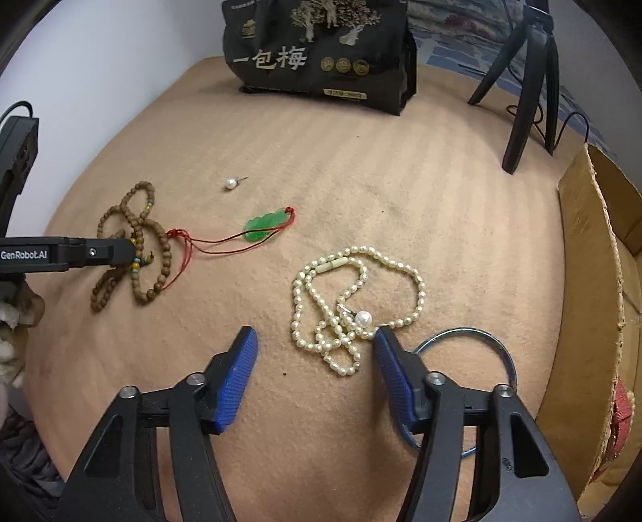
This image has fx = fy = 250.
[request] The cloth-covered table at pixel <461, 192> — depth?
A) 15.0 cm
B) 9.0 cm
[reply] A
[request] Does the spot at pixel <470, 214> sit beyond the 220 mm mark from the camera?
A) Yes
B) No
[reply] B
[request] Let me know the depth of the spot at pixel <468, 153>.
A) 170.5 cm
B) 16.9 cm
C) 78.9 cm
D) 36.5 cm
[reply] B
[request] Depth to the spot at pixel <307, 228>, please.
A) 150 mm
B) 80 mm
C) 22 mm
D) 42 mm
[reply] A
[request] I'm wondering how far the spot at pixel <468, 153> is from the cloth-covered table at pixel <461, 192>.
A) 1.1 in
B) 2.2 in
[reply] B
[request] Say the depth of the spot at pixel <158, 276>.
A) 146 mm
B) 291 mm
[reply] A
